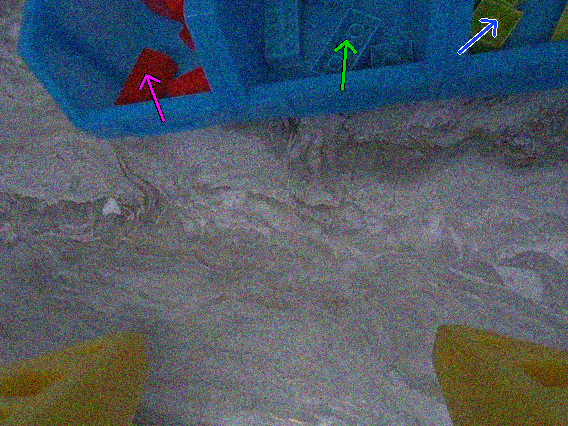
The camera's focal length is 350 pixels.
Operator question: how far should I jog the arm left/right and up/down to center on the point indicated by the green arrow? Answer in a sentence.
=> To aim the arm at the point indicated by the green arrow, jog it 2.0 inches to the right and 3.1 inches up.
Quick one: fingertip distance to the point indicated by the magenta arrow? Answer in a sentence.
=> The gap between the jaw tips and the point indicated by the magenta arrow is about 12.6 inches.
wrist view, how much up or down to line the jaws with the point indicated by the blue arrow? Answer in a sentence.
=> In the wrist view, the vertical jog that puts the tool tip in line with the point indicated by the blue arrow is 3.6 inches up.
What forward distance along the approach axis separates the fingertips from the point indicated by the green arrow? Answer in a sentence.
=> The remaining forward travel before the fingers are even with the point indicated by the green arrow is 9.9 inches.
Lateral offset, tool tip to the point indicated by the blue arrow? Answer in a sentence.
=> Measured left/right from the fingertips, the point indicated by the blue arrow sits 6.3 inches to the right.
